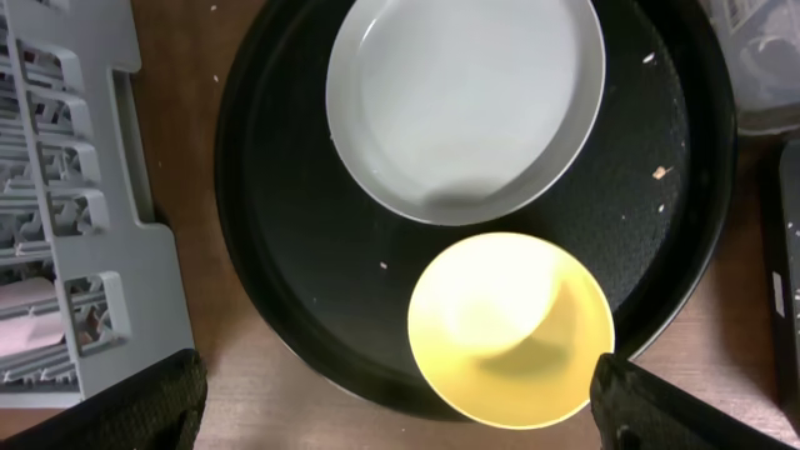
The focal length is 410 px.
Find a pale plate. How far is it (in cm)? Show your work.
Position in the image: (465, 106)
Opposite edges: (326, 113), (596, 113)
Apparent size = 596 - 326 = 270 px
True size ≈ 18.3 cm
Depth = focal length × true size / apparent size = 410 × 18.3 / 270 = 27.8 cm
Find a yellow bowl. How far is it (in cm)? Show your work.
Position in the image: (511, 328)
Opposite edges: (468, 416), (548, 241)
Apparent size = √((548 - 468)² + (416 - 241)²) = 192 px
True size ≈ 11.7 cm
Depth = focal length × true size / apparent size = 410 × 11.7 / 192 = 25.0 cm
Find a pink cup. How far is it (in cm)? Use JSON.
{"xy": [30, 330], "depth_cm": 39.5}
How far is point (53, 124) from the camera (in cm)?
32.0
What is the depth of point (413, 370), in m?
0.32
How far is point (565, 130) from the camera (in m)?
0.26
